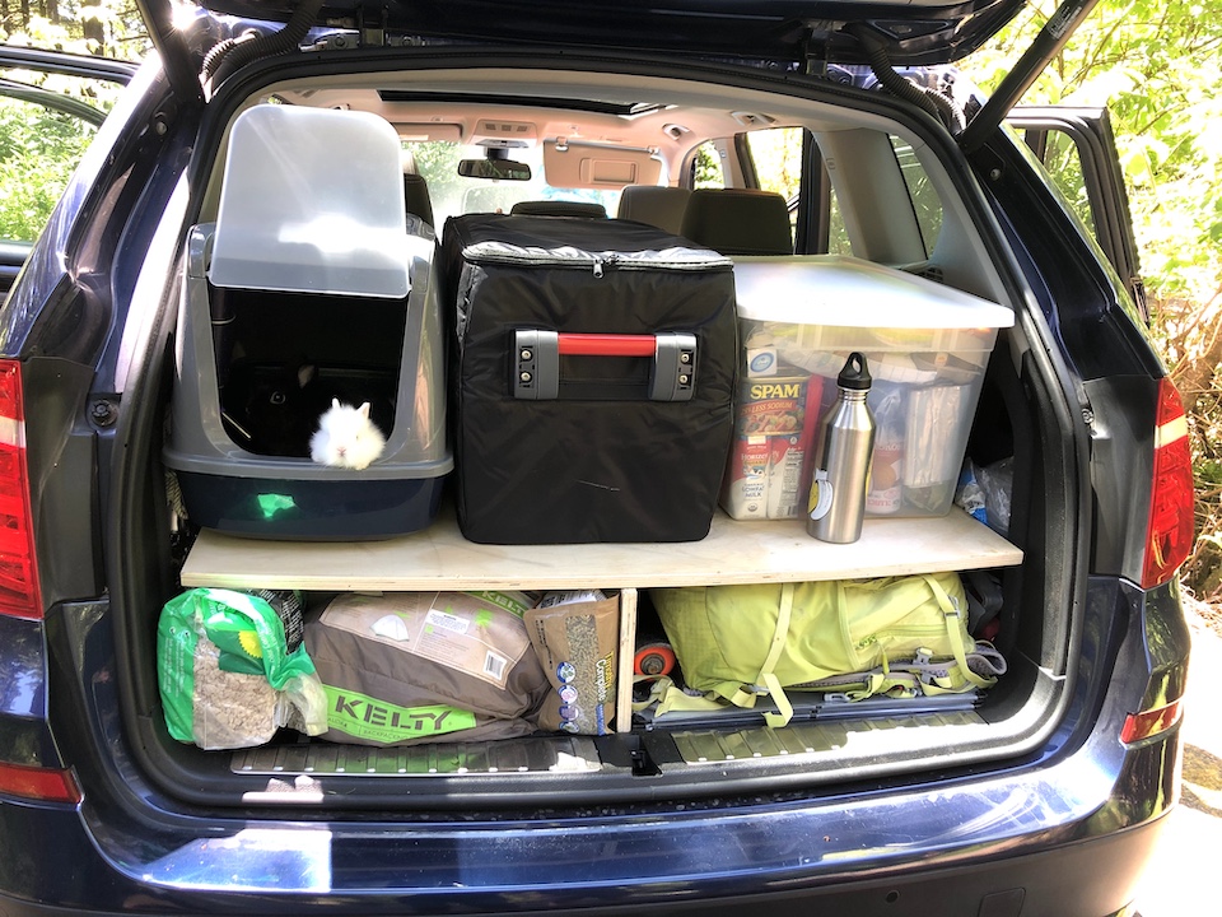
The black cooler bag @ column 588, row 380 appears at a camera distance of 1.50m.
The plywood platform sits 1.56m from the camera.
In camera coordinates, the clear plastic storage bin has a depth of 1.68m.
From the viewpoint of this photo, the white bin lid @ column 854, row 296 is 1.69m away.
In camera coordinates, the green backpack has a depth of 1.61m.
